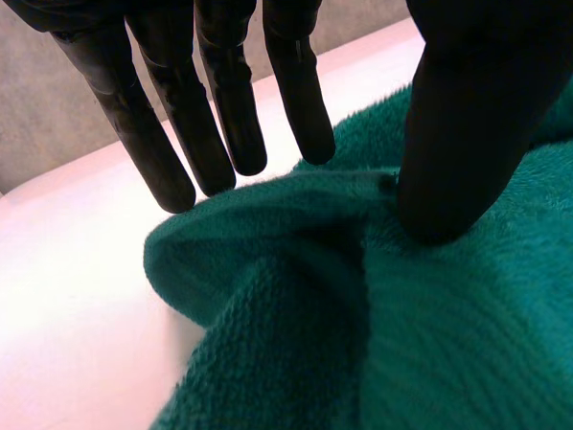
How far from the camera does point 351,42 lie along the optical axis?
2.141 feet

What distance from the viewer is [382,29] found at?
2.174ft

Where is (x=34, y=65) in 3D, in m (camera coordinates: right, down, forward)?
(-0.371, -0.221, 0.552)

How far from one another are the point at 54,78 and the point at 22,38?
2.36 inches

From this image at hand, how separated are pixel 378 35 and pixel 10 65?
1.875ft

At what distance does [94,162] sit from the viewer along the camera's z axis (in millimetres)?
570

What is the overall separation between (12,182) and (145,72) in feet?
0.928

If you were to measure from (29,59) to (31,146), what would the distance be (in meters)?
0.130

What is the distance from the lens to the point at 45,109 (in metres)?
0.579

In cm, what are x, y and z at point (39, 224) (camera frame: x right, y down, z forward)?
(-28.6, 1.1, 43.0)

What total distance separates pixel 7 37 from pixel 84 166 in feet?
0.660

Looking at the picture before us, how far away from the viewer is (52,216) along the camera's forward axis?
439 millimetres

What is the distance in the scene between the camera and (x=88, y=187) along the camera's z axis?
19.10 inches

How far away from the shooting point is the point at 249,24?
0.605m

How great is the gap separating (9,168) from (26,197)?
0.384ft

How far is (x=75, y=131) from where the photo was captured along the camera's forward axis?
603mm

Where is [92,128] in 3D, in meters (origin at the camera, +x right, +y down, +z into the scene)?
(-0.316, -0.140, 0.609)

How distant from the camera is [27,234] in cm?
41.7
